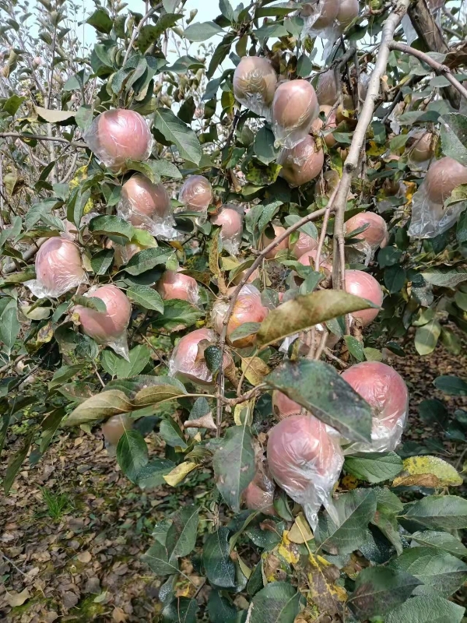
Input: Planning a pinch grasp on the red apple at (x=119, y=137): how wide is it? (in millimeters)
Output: Around 87 millimeters.
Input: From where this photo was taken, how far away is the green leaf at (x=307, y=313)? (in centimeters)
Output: Around 52.8 centimeters.
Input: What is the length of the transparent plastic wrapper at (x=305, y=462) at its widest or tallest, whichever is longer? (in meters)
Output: Around 0.110 meters.
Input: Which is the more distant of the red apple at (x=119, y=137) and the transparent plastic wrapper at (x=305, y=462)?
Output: The red apple.
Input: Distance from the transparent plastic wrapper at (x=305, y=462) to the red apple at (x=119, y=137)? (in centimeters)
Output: Around 52.9 centimeters.
